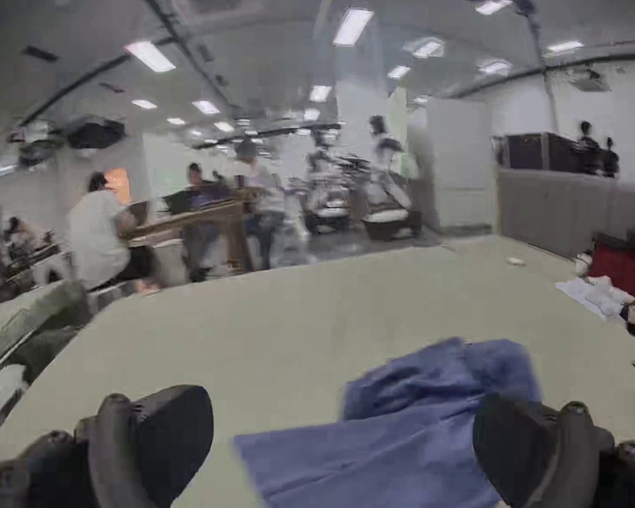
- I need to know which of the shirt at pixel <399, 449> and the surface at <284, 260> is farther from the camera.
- the surface at <284, 260>
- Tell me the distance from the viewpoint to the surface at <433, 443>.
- 0.249 m
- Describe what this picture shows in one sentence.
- A blue cloth lies on a pale tabletop between two black grippers, with people and equipment in a large, brightly lit room behind.
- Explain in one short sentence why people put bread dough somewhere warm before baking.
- Warmth helps the yeast make the dough rise.
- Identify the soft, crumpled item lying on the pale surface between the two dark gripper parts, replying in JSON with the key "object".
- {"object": "folded cloth"}
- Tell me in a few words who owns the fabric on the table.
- Can't tell from the photo.
